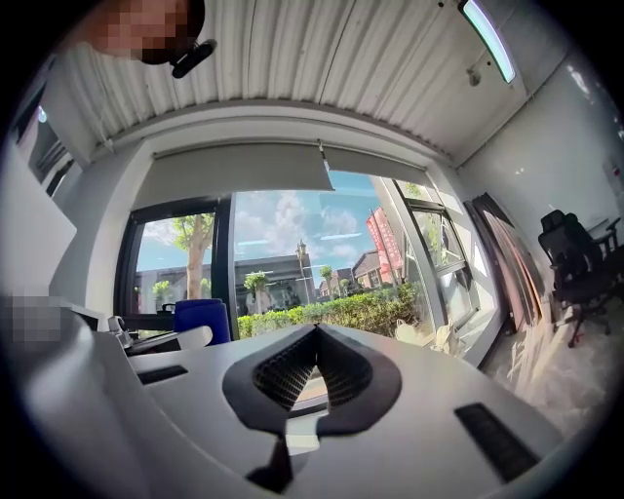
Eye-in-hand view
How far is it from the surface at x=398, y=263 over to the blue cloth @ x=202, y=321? Around 1514 millimeters.
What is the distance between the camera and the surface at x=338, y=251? Depth: 1175 millimeters.
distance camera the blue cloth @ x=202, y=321 The blue cloth @ x=202, y=321 sits about 141 millimeters away.
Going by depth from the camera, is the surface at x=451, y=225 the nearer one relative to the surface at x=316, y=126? No.
